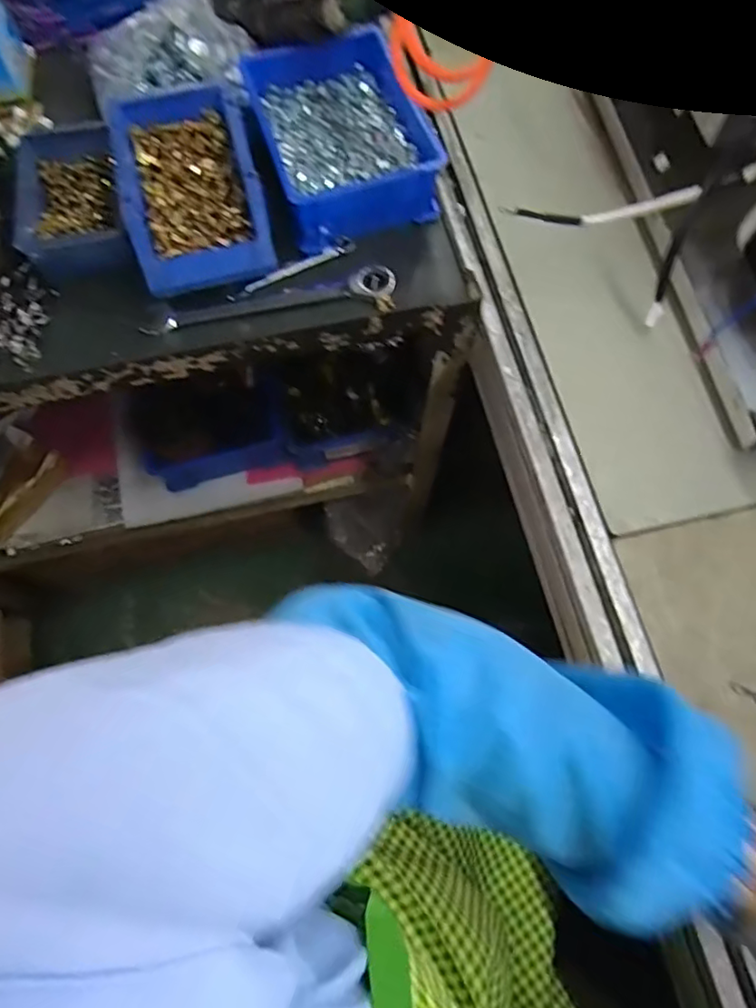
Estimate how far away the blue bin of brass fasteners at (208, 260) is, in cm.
53.5
